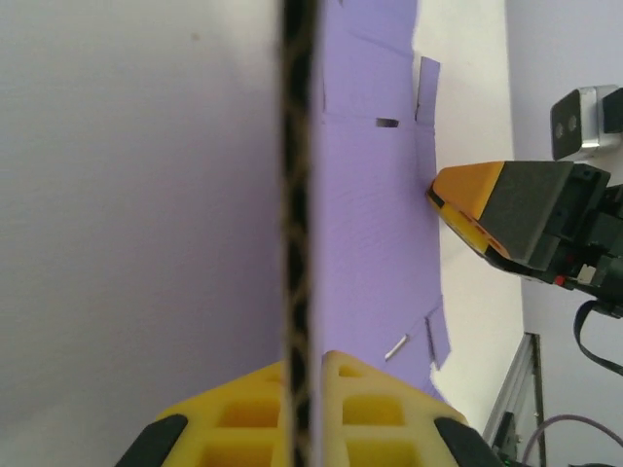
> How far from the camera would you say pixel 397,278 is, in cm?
25.3
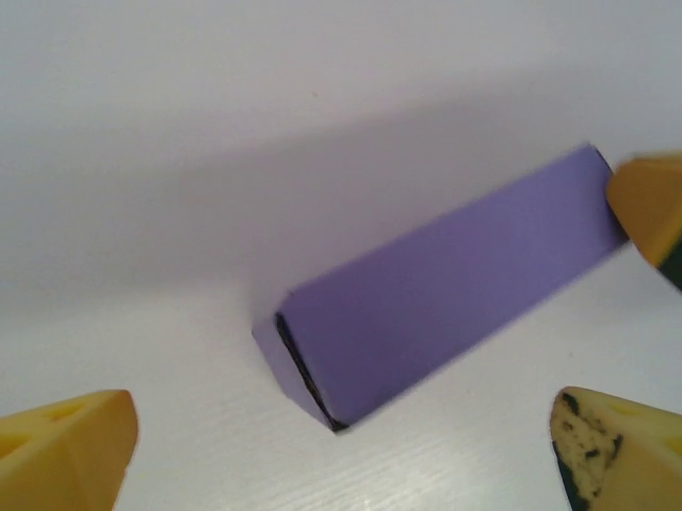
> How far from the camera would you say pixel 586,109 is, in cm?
30.4
